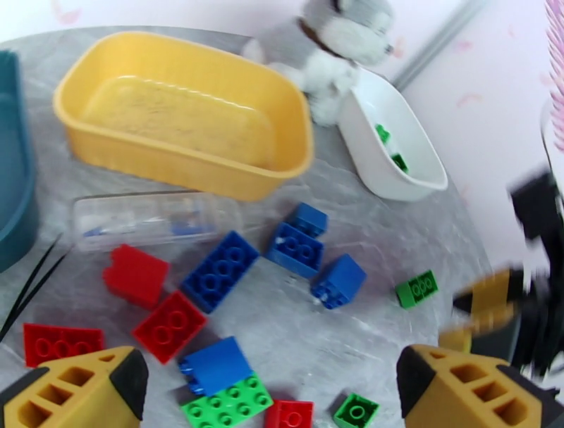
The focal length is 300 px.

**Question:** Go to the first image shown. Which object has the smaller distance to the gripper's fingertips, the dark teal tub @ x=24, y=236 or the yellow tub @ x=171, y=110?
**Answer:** the dark teal tub

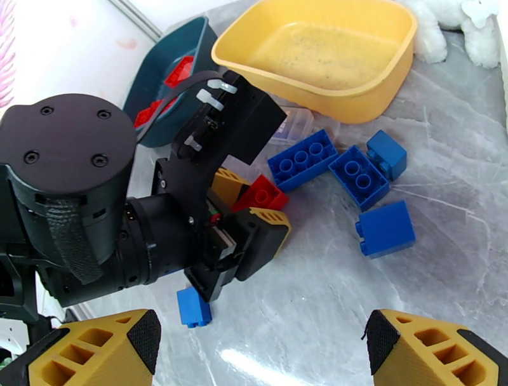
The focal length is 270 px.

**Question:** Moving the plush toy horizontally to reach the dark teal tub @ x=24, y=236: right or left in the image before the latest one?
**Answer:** left

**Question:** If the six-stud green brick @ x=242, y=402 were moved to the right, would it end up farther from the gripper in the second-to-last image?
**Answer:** no

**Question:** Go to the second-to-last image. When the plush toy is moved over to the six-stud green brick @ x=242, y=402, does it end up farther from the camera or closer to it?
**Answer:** closer

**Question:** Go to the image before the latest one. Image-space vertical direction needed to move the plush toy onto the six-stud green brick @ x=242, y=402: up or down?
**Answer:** down

